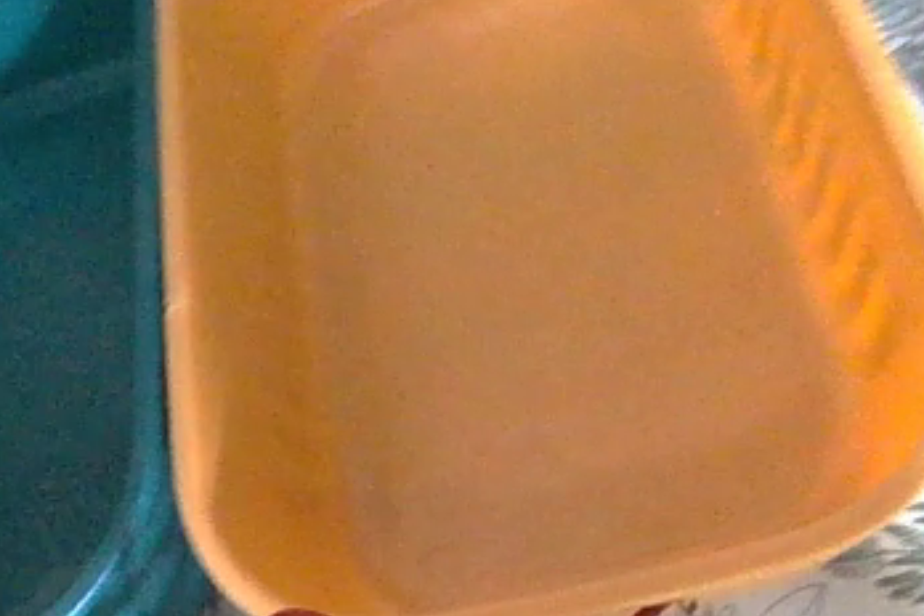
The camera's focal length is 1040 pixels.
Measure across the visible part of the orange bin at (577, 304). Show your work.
Actual span ≈ 16.4 cm
Edge pixels: (167, 292), (905, 91)
Span in the image = √((905 − 167)² + (292 − 91)²) = 765 px
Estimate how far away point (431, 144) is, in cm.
31.7
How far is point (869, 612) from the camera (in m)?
0.23
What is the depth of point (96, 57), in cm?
37.1
